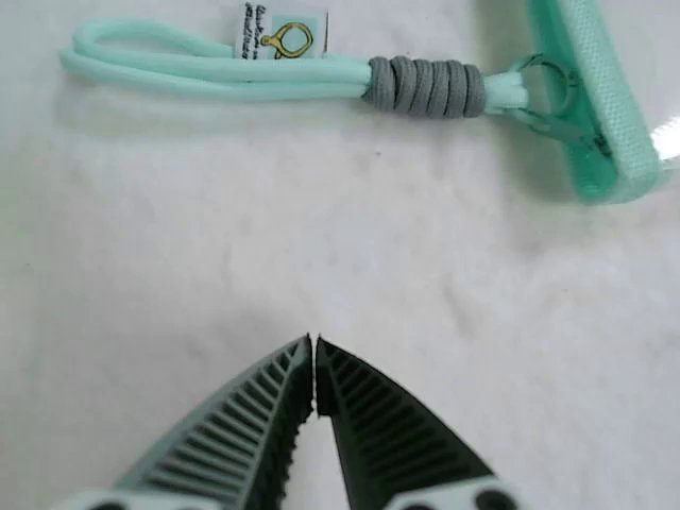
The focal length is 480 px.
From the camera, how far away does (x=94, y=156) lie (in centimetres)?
19.0

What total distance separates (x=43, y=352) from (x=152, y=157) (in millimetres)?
82

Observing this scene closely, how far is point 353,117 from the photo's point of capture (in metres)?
0.198

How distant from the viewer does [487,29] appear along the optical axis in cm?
20.8

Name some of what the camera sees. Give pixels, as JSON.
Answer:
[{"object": "white tag", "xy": [282, 36]}, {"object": "grey coil", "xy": [425, 86]}]

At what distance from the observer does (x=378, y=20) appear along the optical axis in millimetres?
209

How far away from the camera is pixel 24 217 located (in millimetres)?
183

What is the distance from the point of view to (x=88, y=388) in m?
0.174

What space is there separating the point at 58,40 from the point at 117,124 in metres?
0.045

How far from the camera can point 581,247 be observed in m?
0.195

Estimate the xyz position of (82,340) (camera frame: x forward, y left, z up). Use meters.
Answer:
(0.177, 0.095, -0.032)

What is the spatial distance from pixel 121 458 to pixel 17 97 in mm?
145

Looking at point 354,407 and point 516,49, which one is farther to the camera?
point 516,49

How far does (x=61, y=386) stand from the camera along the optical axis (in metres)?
0.173

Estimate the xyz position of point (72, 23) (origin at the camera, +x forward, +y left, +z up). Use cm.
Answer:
(19.8, 11.1, 9.5)

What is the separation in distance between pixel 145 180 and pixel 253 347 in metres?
0.079
